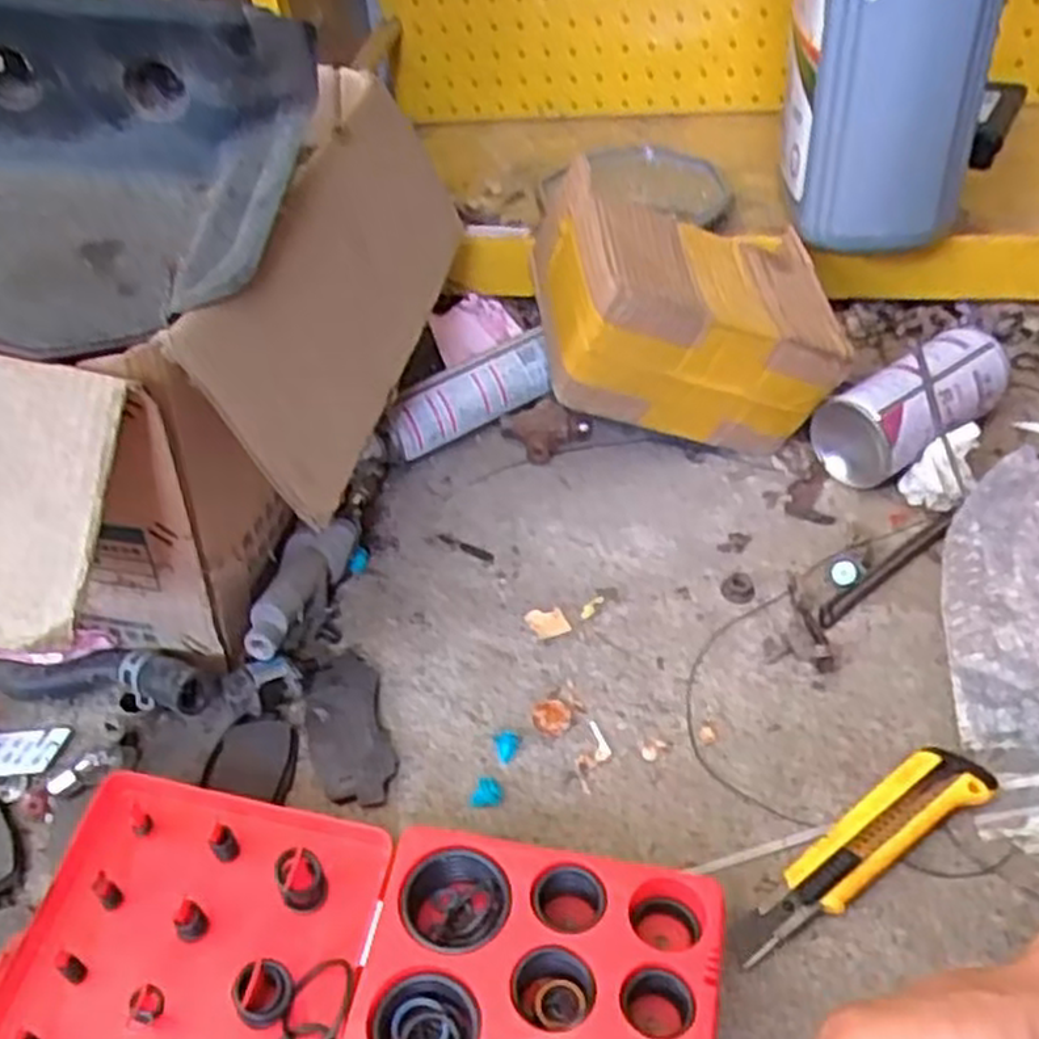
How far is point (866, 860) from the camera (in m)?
0.487
